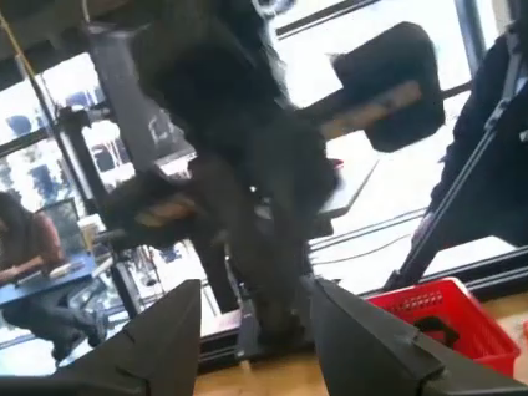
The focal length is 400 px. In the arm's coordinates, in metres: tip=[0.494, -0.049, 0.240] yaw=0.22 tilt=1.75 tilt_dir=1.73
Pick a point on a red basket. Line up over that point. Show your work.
Red basket: at (440, 299)
Going straight down, the gripper lands: below the picture
Error right in the picture: about 0.186 m
Error up in the picture: about 0.327 m
Picture right, in the arm's axes = (cos(yaw), sin(yaw)) = (cos(0.22), sin(0.22)) = (0.976, 0.218)
Picture up, in the arm's axes = (-sin(yaw), cos(yaw)) = (-0.218, 0.976)
Move = error right * picture right + error up * picture up = 0.186 * (0.976, 0.218) + 0.327 * (-0.218, 0.976) = (0.110, 0.360) m
Goal = tip + move = (0.494, -0.049) + (0.110, 0.360) = (0.604, 0.311) m
Distance to move = sqrt(0.110^2 + 0.360^2) = 0.376 m
Lined up already (within 0.02 m)? 0.376 >= 0.02, so no
